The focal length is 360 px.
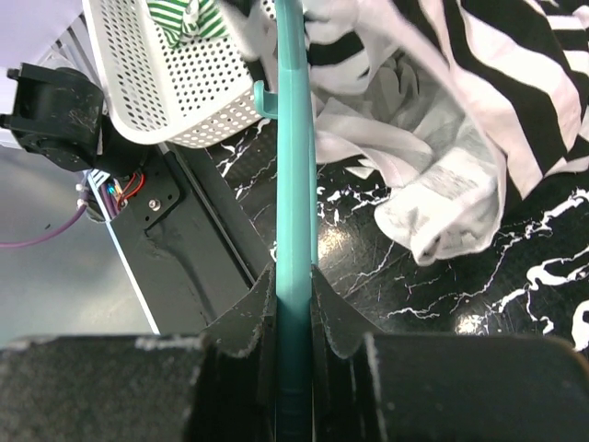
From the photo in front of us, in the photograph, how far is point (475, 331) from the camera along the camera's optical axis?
11.43 inches

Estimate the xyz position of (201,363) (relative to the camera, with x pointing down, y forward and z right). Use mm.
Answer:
(15, 39, -11)

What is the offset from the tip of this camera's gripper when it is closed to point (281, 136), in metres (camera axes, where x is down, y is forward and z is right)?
(-0.047, -0.034, -0.004)

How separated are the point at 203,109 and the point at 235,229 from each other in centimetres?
13.2

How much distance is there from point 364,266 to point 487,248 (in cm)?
10.4

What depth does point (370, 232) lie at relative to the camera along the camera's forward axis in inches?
13.30

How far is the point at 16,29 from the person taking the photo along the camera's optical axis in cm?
54.4

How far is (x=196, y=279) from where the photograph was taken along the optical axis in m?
0.397

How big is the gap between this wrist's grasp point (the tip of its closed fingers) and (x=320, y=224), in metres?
0.211

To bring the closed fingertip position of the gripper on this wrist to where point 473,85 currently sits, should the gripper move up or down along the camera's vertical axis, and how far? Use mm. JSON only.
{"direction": "up", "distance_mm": 98}

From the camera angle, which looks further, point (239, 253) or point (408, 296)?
point (239, 253)

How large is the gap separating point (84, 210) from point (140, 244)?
0.119 metres

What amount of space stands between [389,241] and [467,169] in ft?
0.330

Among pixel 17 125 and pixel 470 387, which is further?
pixel 17 125

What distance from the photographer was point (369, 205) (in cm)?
34.2

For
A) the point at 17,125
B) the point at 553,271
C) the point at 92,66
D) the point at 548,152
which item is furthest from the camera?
the point at 92,66

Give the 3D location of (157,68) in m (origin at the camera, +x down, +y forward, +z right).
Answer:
(-0.207, 0.473, -0.186)

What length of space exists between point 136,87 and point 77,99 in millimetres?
94

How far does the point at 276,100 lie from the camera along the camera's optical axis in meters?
0.136

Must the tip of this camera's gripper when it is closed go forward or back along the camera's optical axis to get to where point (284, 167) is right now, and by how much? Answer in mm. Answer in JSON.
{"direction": "back", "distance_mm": 38}

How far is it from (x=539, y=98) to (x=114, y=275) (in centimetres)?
45.9

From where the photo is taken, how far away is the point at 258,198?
0.390 meters

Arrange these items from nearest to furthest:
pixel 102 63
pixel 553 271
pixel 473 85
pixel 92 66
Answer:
1. pixel 473 85
2. pixel 553 271
3. pixel 102 63
4. pixel 92 66

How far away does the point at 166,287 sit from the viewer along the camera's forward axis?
41.0 centimetres

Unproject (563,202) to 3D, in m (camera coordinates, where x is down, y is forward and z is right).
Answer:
(-0.018, 0.284, 0.211)

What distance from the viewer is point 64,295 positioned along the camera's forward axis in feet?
1.552

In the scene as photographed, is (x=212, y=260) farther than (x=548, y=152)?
Yes
